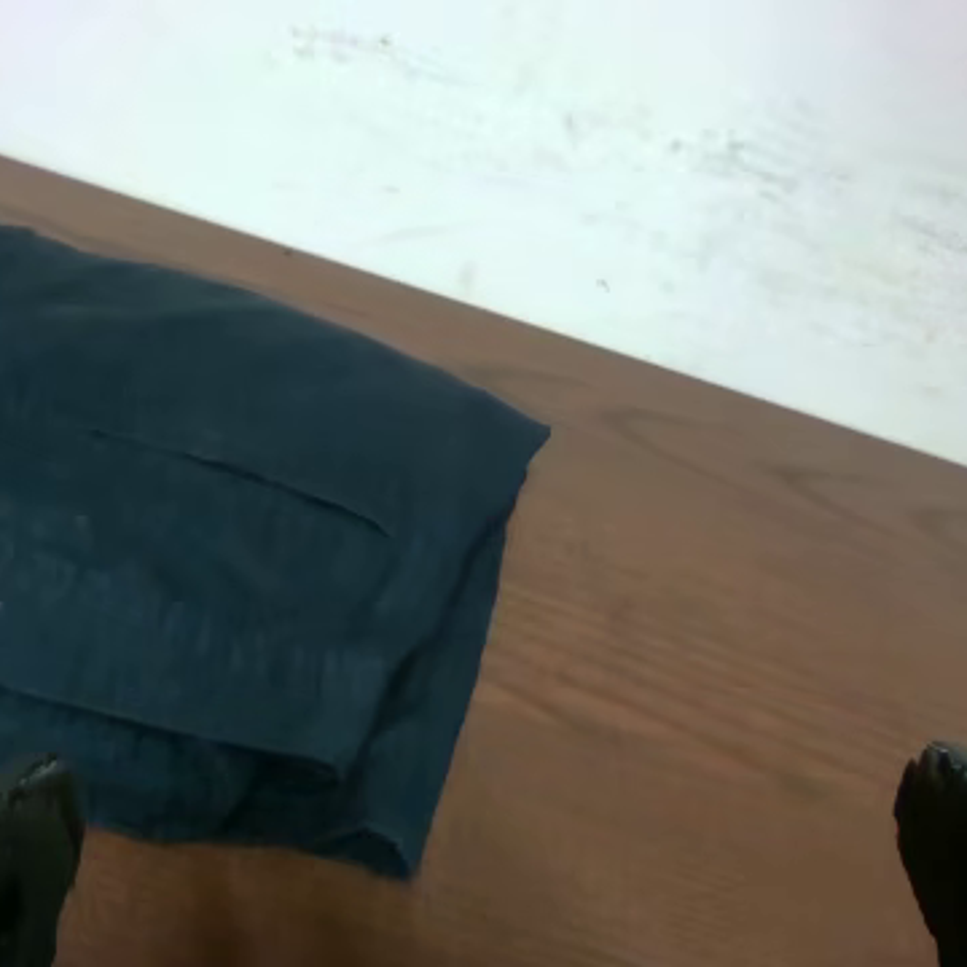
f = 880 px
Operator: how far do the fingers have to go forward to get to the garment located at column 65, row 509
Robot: 6.6 in
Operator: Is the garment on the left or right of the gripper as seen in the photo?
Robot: Left
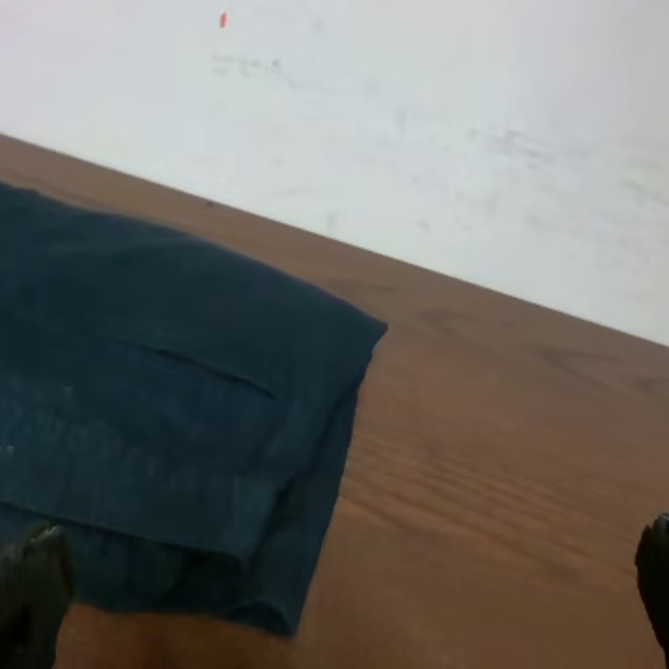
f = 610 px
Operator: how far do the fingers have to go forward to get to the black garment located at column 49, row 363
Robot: 6.9 in
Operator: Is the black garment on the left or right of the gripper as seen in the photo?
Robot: Left
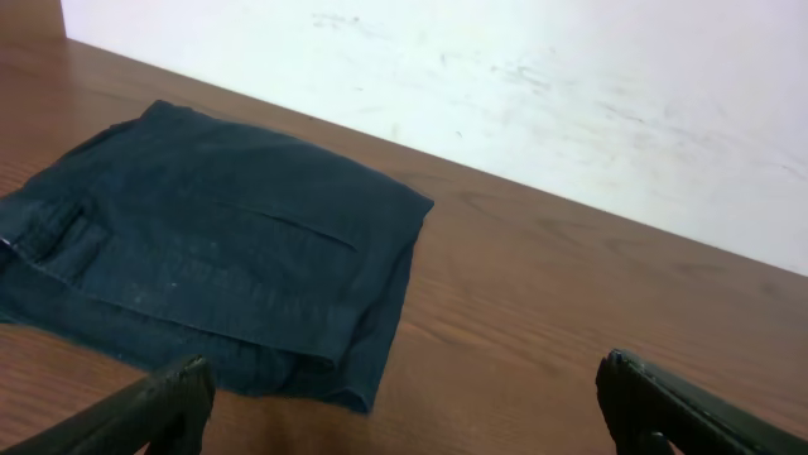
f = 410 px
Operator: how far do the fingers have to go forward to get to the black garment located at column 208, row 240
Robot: 6.6 in
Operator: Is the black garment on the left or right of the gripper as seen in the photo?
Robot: Left
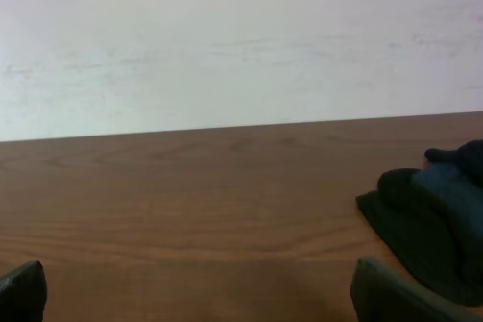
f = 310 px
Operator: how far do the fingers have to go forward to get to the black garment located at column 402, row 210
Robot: 8.6 in
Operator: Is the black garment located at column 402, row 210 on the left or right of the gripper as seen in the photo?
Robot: Right
